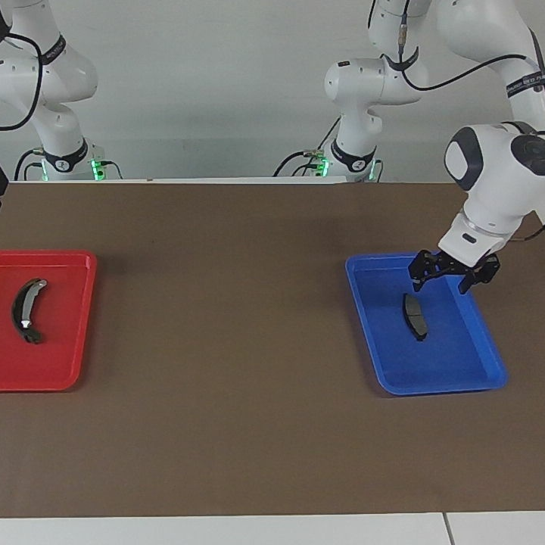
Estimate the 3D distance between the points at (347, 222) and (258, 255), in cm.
25.3
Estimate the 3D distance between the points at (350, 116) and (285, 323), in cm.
58.0
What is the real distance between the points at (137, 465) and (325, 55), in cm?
145.8
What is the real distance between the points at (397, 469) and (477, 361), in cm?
30.0
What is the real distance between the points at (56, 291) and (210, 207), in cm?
43.3
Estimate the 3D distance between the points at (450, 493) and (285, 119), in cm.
143.7
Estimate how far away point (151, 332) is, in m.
0.984
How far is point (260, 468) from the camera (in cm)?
83.2
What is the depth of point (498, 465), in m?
0.841
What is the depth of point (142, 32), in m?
1.536
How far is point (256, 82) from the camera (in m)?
1.701
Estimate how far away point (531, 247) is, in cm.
113.8
